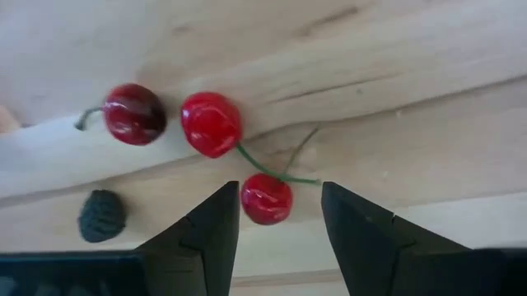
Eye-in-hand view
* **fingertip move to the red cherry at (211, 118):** left 1.2 inches, up 1.2 inches, back 0.0 inches
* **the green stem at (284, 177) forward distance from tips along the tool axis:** 0.9 inches
